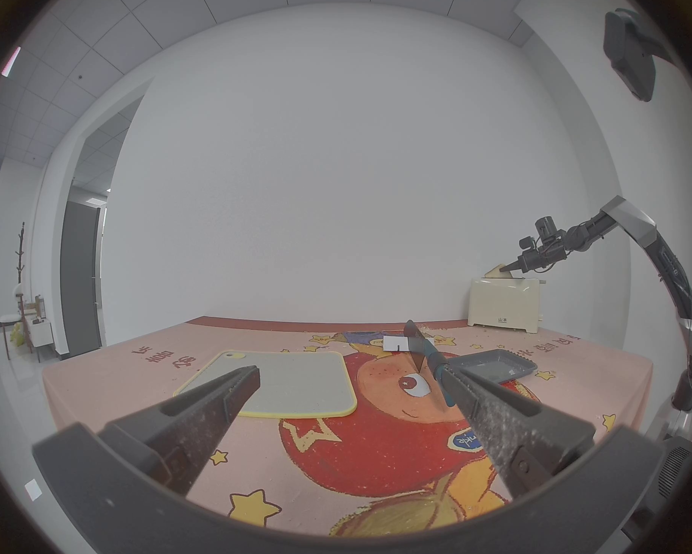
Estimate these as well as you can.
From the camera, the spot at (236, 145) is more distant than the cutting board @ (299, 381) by 319 mm.
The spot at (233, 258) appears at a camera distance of 641 mm.
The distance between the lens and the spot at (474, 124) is 606 mm.
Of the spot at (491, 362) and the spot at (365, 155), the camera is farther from the spot at (365, 155).
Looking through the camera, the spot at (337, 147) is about 612 mm away.
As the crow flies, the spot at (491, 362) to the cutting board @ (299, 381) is 355 mm.
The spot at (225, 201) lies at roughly 621 mm from the camera.
